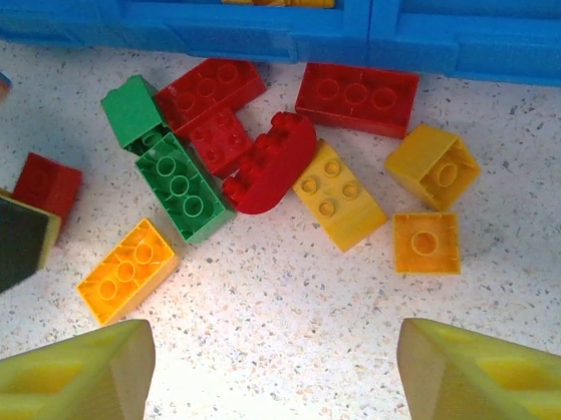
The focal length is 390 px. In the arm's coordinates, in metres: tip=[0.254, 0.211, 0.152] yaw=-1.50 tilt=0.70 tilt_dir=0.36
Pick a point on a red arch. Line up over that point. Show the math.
Red arch: at (270, 162)
Going straight down, the gripper lands at: (331, 303)
Error right in the picture ≈ -0.026 m
Error up in the picture ≈ 0.076 m
Picture right, in the arm's axes = (cos(yaw), sin(yaw)) = (cos(-1.50), sin(-1.50)) = (0.071, -0.997)
Picture up, in the arm's axes = (-sin(yaw), cos(yaw)) = (0.997, 0.071)
Move = error right * picture right + error up * picture up = -0.026 * (0.071, -0.997) + 0.076 * (0.997, 0.071) = (0.074, 0.031) m
Target = tip + move = (0.254, 0.211) + (0.074, 0.031) = (0.328, 0.242) m
Length of the move = sqrt(0.074^2 + 0.031^2) = 0.080 m
Lined up already (within 0.02 m)? 0.080 >= 0.02, so no
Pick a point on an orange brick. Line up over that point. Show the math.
Orange brick: at (127, 270)
Going straight down, the gripper lands at: (331, 303)
Error right in the picture ≈ -0.123 m
Error up in the picture ≈ 0.021 m
Picture right, in the arm's axes = (cos(yaw), sin(yaw)) = (cos(-1.50), sin(-1.50)) = (0.071, -0.997)
Picture up, in the arm's axes = (-sin(yaw), cos(yaw)) = (0.997, 0.071)
Move = error right * picture right + error up * picture up = -0.123 * (0.071, -0.997) + 0.021 * (0.997, 0.071) = (0.012, 0.124) m
Target = tip + move = (0.254, 0.211) + (0.012, 0.124) = (0.266, 0.335) m
Length of the move = sqrt(0.012^2 + 0.124^2) = 0.125 m
Lined up already (within 0.02 m)? 0.125 >= 0.02, so no
